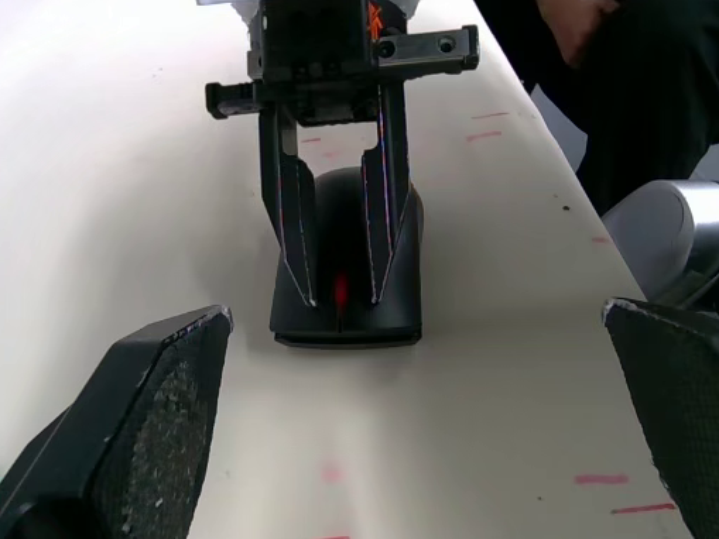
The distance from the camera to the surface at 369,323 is 8.1 in.
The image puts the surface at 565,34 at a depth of 34.8 in.
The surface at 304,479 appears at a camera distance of 7.5 in.
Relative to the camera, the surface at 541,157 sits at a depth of 11.8 in.
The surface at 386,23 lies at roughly 7.9 in from the camera.
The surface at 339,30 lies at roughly 6.8 in from the camera.
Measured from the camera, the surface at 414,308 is 8.4 in away.
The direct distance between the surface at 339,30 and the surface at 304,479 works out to 5.8 in.
